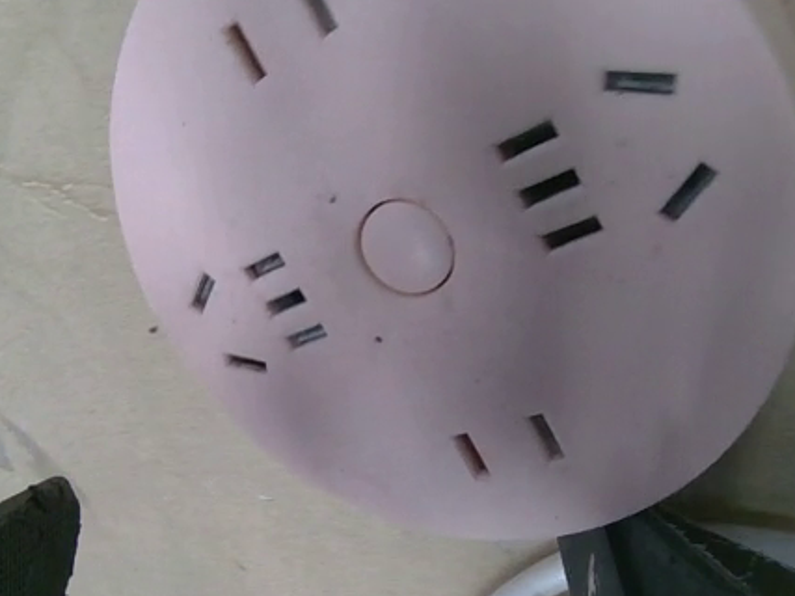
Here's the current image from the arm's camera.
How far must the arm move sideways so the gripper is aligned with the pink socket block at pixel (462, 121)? I'd say 1.9 cm to the right.
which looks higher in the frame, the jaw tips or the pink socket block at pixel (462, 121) The pink socket block at pixel (462, 121) is higher in the frame.
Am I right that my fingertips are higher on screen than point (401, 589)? Yes.
